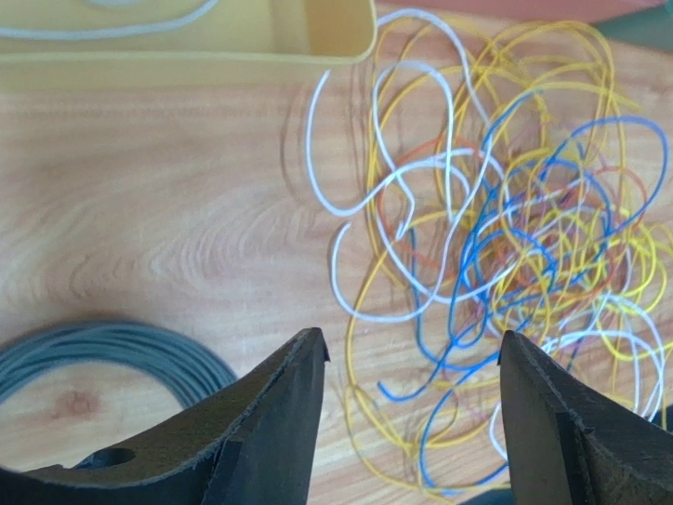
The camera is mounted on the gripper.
Measured along the approach axis, the fingertips are short of the coil located at (77,351) by 1.7 inches.
Seen from the camera, the yellow tray located at (342,16) lies at a depth of 10.0 inches.
Seen from the wrist camera, the coil located at (77,351) is offset from the fingertips by 5.1 inches left.
The lateral shift required before the jaws line up with the yellow tray located at (342,16) is 1.2 inches left.
